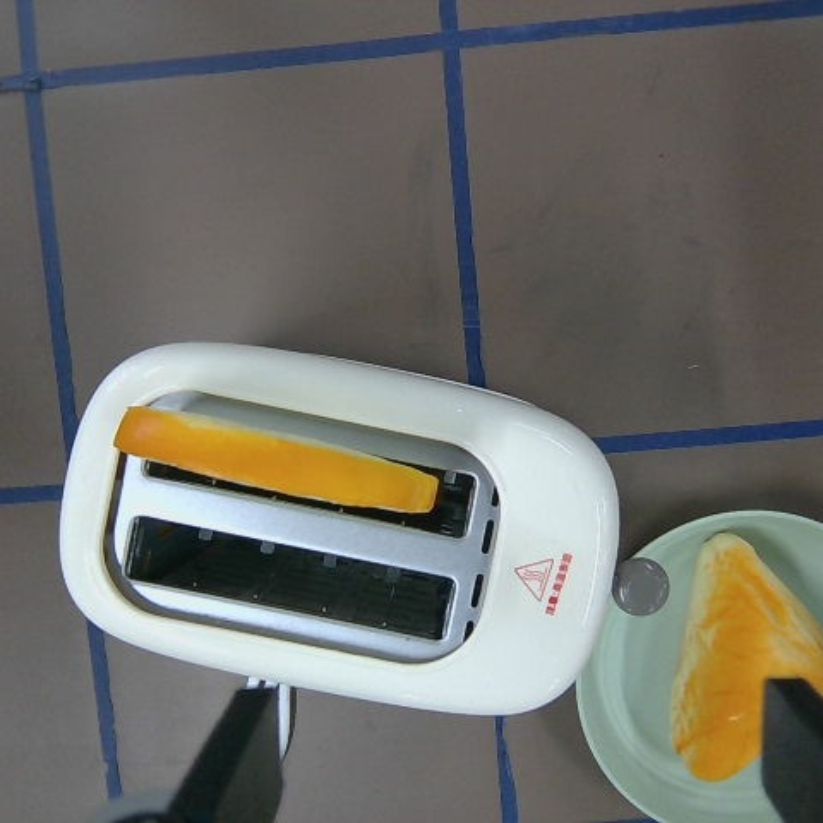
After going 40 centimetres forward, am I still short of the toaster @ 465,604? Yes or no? no
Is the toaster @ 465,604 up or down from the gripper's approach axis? down
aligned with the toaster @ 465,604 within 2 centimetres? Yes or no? no
